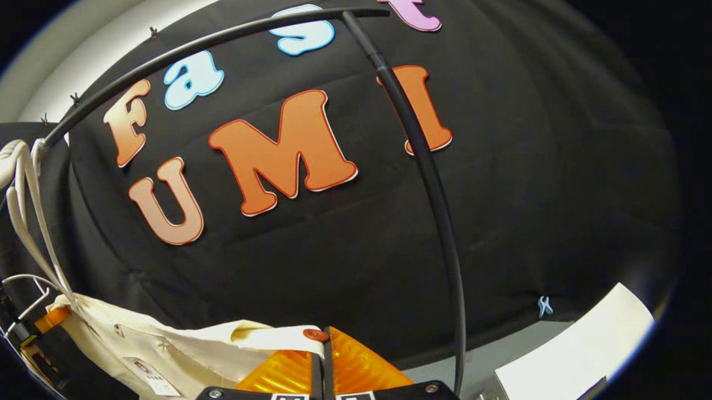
is the spot at [446, 169] closer than 46 centimetres to the camera
Write 1 for yes and 0 for no. 0
Depth check: is the black upright pole near [428, 185] in front of the spot at [374, 182] from the camera's point of view? Write 1 for yes and 0 for no. 1
Compare the black rail near [192, 49] with the spot at [462, 112]: which one is closer to the camera? The black rail near [192, 49]
distance from camera to the spot at [397, 206]? No need to be exact. Spell it out. Seventy-two centimetres
Camera-to-spot at [324, 172] range? No need to be exact. Spell it out. Sixty-eight centimetres
